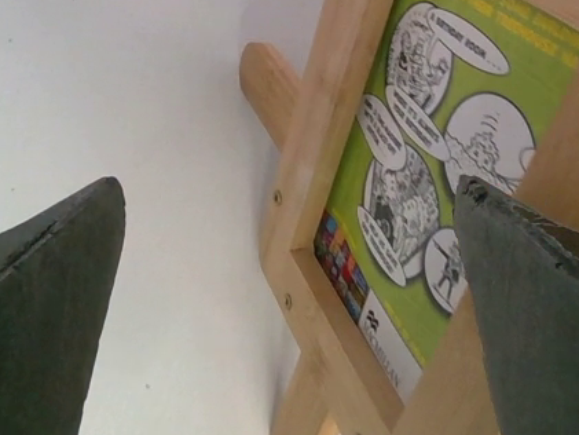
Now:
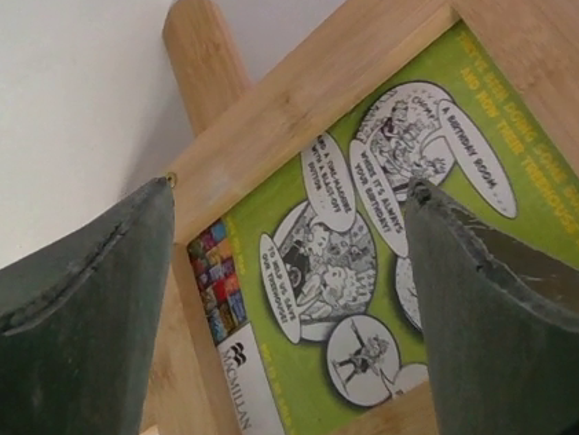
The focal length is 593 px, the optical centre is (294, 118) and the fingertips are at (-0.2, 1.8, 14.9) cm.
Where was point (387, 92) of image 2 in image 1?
[394, 33]
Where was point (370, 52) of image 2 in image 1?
[358, 4]
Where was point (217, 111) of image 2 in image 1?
[286, 121]
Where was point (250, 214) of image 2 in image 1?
[346, 196]
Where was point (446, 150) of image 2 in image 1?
[443, 48]
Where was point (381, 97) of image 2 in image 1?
[392, 39]
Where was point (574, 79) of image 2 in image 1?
out of view
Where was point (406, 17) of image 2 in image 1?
out of view
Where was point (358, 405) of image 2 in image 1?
[457, 311]
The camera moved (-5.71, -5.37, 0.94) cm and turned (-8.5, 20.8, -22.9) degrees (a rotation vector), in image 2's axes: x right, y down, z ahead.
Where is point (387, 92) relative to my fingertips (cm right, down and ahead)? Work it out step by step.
In image 1: (394, 33)
Lens distortion: small
Without the rotation = (394, 33) rotated by (8.5, -20.8, 22.9) degrees = (226, -53)
Parallax in x = 226 − 387 = -161 px
Pixels from centre = 226 − 294 = -68 px
Depth = (focal length × move right − pixels from centre × move ahead) / parallax = (593 × (-5.71) − (-68) × 0.94) / (-161) = (-3386.03 − (-63.92)) / (-161) = -3322.11 / (-161) = 20.6 cm
Right of the camera = (x − centre x) × depth / focal length = (387 − 294) × 20.6 / 593 = 3.2 cm
Down from the camera = (y − centre y) × depth / focal length = (92 − 118) × 20.6 / 593 = -0.9 cm
From the fingertips = (right, down, depth) − fingertips = (3.2, -0.9, 20.6) − (-0.2, 1.8, 14.9) = (3.4, -2.7, 5.7) cm
Would closing now pinch that exact spot? no
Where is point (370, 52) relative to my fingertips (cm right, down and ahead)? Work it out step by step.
In image 1: (358, 4)
Lens distortion: small
Without the rotation = (358, 4) rotated by (8.5, -20.8, 22.9) degrees = (204, -99)
Parallax in x = 204 − 370 = -166 px
Pixels from centre = 204 − 294 = -90 px
Depth = (focal length × move right − pixels from centre × move ahead) / parallax = (593 × (-5.71) − (-90) × 0.94) / (-166) = (-3386.03 − (-84.6)) / (-166) = -3301.43 / (-166) = 19.9 cm
Right of the camera = (x − centre x) × depth / focal length = (370 − 294) × 19.9 / 593 = 2.6 cm
Down from the camera = (y − centre y) × depth / focal length = (52 − 118) × 19.9 / 593 = -2.2 cm
From the fingertips = (right, down, depth) − fingertips = (2.6, -2.2, 19.9) − (-0.2, 1.8, 14.9) = (2.8, -4.0, 5.0) cm
Would closing now pinch that exact spot? no
